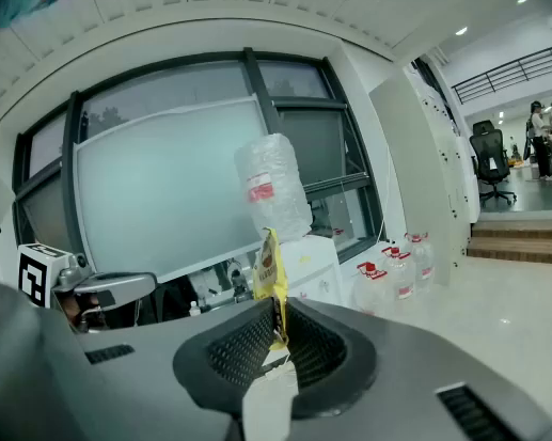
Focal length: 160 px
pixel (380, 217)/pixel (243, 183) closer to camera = pixel (243, 183)
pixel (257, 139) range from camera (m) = 0.63
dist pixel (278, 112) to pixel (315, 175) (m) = 0.67
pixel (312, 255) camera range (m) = 0.64
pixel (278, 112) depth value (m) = 1.26
